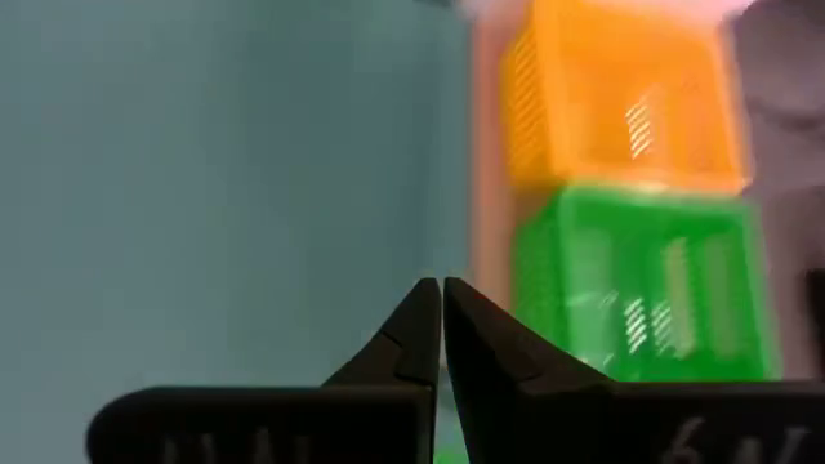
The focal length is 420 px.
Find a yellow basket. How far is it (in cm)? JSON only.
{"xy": [620, 115], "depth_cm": 31.7}
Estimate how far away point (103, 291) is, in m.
0.30
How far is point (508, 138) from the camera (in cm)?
27.5
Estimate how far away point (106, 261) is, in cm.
30.7
